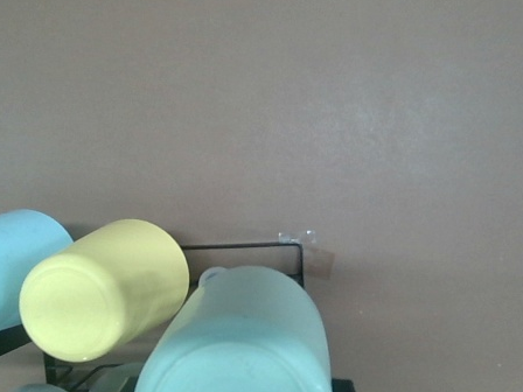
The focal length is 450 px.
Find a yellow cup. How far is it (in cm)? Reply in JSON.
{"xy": [114, 284], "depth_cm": 23.0}
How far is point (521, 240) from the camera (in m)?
0.360
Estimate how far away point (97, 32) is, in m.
0.377
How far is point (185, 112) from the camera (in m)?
0.376
